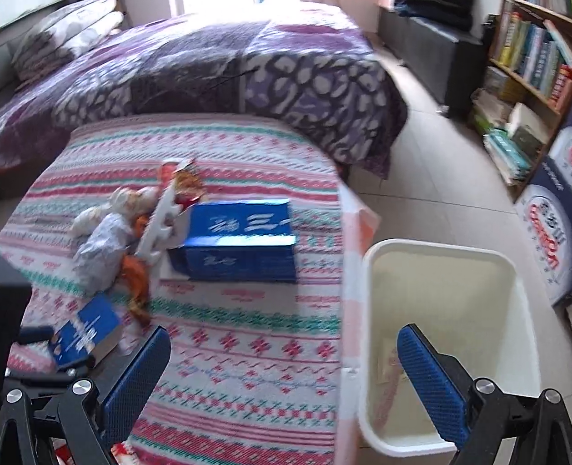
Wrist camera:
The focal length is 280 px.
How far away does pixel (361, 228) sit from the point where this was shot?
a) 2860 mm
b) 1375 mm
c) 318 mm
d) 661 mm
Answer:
c) 318 mm
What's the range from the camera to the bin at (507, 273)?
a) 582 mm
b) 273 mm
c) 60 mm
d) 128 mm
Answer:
b) 273 mm
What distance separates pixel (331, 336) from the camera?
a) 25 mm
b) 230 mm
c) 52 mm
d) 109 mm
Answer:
b) 230 mm
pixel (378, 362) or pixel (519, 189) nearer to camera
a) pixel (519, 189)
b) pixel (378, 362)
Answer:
b) pixel (378, 362)
